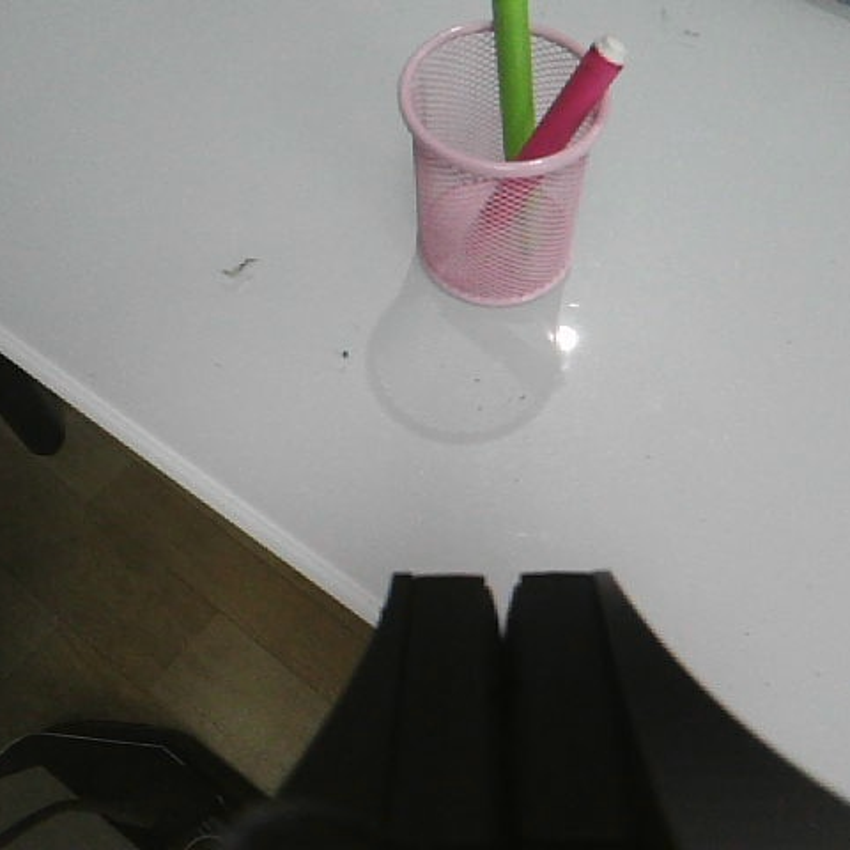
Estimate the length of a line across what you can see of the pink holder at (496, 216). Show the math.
Actual size ≈ 7.5 cm
Opposite edges: (413, 146), (580, 187)
Size in the image = √((580 - 413)² + (187 - 146)²) = 172 px
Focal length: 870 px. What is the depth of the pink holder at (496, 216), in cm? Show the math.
Depth = focal length × actual size / size in the image = 870 × 7.5 / 172 = 37.9 cm
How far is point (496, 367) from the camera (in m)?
0.421
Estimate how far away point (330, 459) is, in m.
0.395
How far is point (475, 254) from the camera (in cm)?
40.4
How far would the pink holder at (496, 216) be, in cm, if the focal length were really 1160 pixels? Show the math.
Depth = focal length × actual size / size in the image = 1160 × 7.5 / 172 = 50.6 cm
